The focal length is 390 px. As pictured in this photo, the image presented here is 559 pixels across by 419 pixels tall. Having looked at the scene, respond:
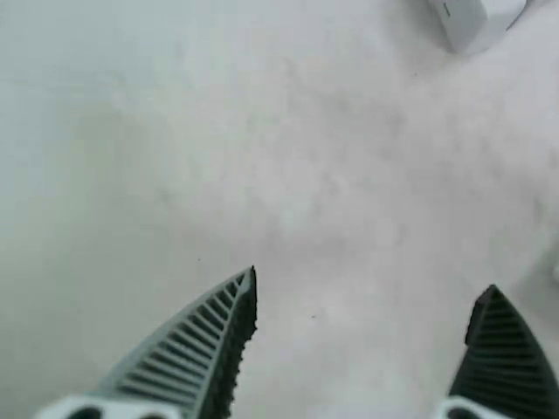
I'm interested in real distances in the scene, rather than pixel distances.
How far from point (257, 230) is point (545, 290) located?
12.1cm

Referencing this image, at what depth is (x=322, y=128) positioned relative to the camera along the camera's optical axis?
184 mm

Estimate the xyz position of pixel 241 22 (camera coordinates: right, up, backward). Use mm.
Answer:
(-20, 95, -202)

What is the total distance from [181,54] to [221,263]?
10.9 cm

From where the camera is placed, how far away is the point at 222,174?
187 millimetres

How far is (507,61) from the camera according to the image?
0.583ft

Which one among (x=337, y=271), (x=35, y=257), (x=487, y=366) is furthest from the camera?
(x=35, y=257)

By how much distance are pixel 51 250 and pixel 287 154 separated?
0.404 feet

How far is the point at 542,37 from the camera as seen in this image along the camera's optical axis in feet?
0.58

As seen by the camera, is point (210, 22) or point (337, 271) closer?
point (337, 271)

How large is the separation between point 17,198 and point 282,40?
0.15 metres

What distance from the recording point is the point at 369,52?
0.617 ft

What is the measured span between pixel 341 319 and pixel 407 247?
0.136 ft

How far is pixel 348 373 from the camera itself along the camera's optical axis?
0.533 ft

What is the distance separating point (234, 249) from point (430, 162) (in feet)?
0.31

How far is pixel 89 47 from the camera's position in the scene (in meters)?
0.21

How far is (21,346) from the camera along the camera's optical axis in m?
0.18

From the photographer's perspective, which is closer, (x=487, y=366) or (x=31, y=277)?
(x=487, y=366)

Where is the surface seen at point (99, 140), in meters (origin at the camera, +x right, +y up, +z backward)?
(-0.091, 0.035, -0.200)

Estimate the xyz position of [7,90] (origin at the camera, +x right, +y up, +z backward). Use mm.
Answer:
(-148, 65, -214)

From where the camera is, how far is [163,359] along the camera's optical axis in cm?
8.7

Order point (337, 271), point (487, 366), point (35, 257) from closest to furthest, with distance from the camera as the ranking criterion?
point (487, 366) → point (337, 271) → point (35, 257)
